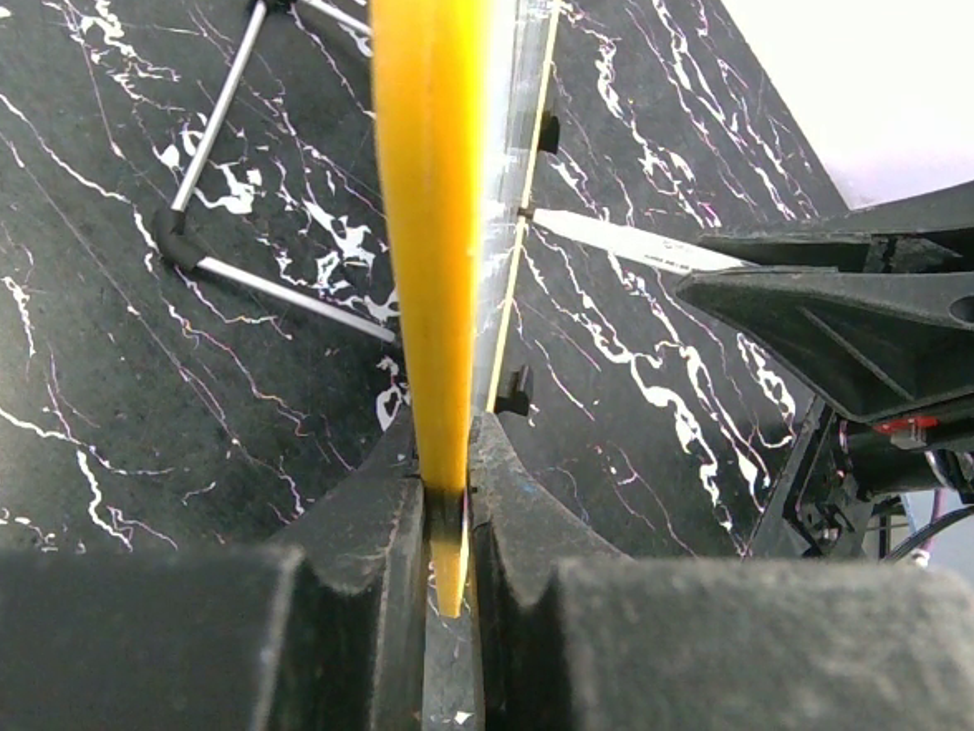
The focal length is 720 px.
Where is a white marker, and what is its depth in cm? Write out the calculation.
Position in the image: (638, 246)
Opposite edges: (533, 216), (719, 270)
Size in the image = sqrt((719 - 533)**2 + (270 - 216)**2) = 194 px
True size ~ 6.3 cm
Distance from the camera = focal length * true size / size in the image = 720 * 6.3 / 194 = 23.4 cm
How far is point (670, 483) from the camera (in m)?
0.398
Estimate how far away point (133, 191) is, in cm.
26.5
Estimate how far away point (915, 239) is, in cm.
21.0
